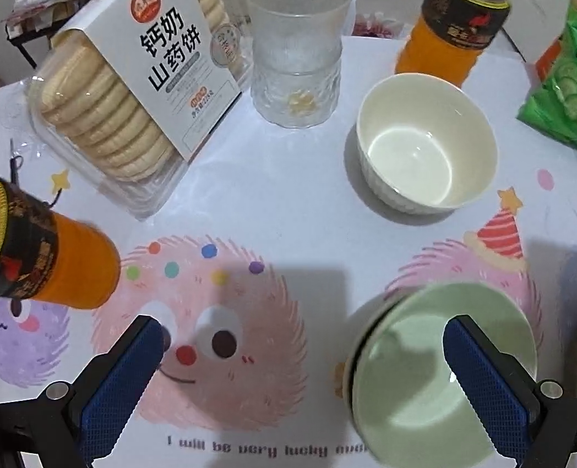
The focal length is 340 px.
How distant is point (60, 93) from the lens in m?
0.158

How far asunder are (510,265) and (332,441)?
0.211m

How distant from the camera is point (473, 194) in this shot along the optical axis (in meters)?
0.223

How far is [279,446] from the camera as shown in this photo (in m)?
0.222

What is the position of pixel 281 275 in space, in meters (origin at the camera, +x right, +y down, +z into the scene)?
(-0.006, 0.031, 0.255)

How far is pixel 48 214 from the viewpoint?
0.552 ft

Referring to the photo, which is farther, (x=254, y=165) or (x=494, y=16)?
(x=254, y=165)

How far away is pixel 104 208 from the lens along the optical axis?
0.268m

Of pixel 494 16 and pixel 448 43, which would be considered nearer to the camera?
pixel 494 16

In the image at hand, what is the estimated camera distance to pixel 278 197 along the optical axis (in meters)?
0.270

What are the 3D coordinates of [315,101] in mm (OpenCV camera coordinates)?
(21, -107, 259)

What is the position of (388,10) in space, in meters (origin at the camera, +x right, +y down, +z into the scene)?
(0.295, -0.672, 0.828)

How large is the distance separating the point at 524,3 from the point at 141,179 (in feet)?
5.868

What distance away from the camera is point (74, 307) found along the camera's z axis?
0.225 m

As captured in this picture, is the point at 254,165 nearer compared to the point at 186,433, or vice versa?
the point at 186,433

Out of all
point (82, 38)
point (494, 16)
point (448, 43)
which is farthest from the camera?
point (448, 43)

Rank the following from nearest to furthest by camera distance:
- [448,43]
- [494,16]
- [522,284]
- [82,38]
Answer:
[82,38] < [494,16] < [448,43] < [522,284]

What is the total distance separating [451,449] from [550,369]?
0.151 meters

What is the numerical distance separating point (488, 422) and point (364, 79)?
12.13 inches

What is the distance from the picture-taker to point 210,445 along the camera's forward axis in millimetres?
221

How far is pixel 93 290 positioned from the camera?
22.2cm

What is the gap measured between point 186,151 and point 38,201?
0.128 m

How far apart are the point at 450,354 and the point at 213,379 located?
187 mm
